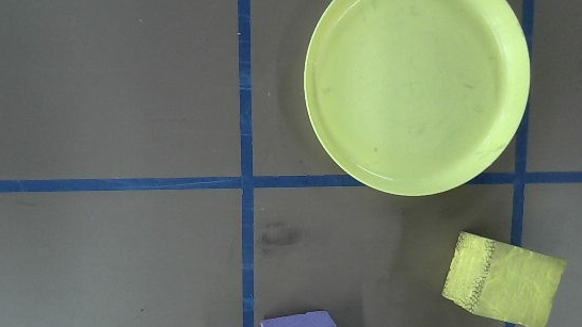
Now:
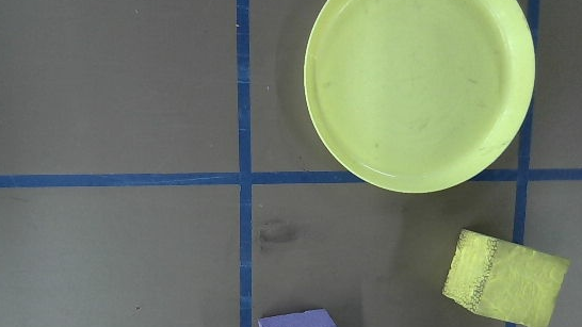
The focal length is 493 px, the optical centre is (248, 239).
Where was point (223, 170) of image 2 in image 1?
[225, 175]
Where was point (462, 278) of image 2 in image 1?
[460, 279]
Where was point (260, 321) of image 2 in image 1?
[262, 322]
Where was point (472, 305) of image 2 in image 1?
[471, 305]
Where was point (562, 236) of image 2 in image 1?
[559, 238]
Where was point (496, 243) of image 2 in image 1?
[493, 244]
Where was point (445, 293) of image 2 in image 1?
[444, 294]
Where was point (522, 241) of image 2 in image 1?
[520, 242]
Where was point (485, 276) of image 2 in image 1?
[483, 277]
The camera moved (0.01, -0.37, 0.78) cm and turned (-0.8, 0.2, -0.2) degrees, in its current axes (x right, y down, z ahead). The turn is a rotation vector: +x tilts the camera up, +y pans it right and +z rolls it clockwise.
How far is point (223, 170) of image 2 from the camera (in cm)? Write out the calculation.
In image 1: (225, 175)
Lens distortion: small
Corrected for the turn = (225, 175) rotated by (0.8, -0.2, 0.2) degrees = (223, 168)
Disparity in y = 168 − 170 = -2 px, too small to triangulate
Depth by eye ≈ 40.3 cm
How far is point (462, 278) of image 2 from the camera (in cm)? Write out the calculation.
In image 1: (460, 279)
Lens distortion: small
Corrected for the turn = (460, 279) rotated by (0.8, -0.2, 0.2) degrees = (458, 273)
Disparity in y = 273 − 278 = -5 px, too small to triangulate
Depth by eye ≈ 40.2 cm
